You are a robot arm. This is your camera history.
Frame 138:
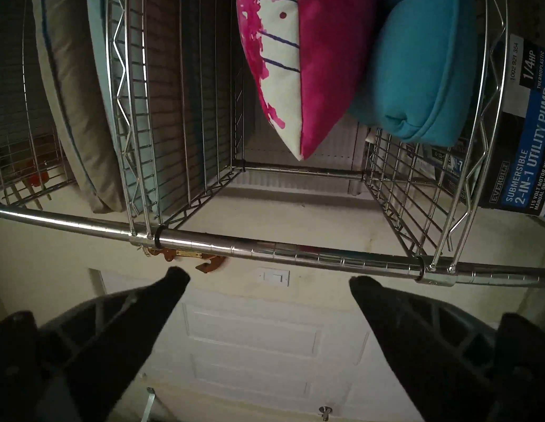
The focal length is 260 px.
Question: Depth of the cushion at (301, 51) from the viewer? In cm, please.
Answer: 20.8 centimeters

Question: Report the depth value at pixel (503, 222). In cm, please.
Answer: 72.0 centimeters

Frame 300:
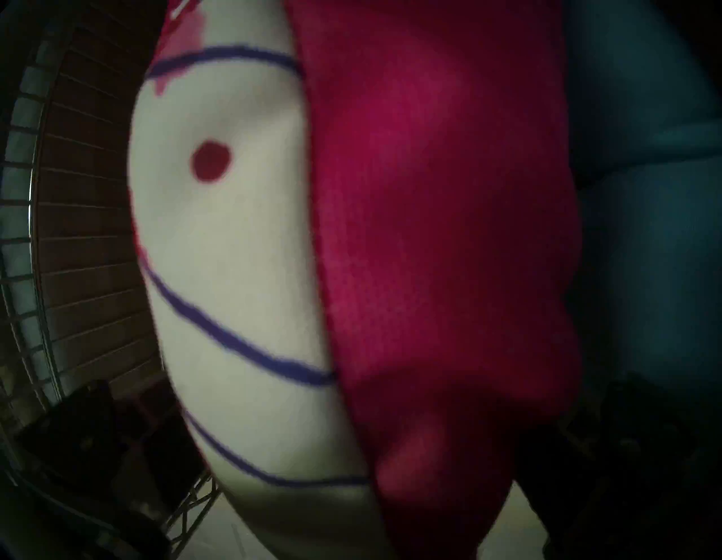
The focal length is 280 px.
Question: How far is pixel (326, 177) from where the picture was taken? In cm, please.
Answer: 3.8 centimeters

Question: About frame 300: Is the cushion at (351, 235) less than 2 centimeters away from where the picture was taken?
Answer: no

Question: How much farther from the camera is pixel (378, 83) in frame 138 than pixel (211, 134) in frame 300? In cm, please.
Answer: 20.1 centimeters

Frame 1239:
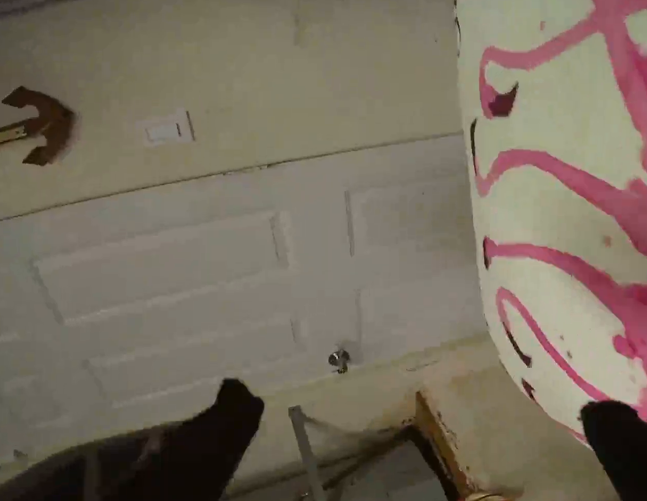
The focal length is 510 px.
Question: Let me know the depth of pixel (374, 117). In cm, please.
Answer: 122.0 centimeters

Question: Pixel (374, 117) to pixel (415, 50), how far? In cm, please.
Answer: 18.1 centimeters

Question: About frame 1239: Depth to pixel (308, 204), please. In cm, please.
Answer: 133.9 centimeters

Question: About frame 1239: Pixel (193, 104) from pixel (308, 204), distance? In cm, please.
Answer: 38.1 centimeters

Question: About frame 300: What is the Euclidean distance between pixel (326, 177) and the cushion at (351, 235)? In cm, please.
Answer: 0.9 centimeters

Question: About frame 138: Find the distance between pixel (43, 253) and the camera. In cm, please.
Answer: 112.8 centimeters

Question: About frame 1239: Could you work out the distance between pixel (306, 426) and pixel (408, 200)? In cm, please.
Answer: 92.2 centimeters

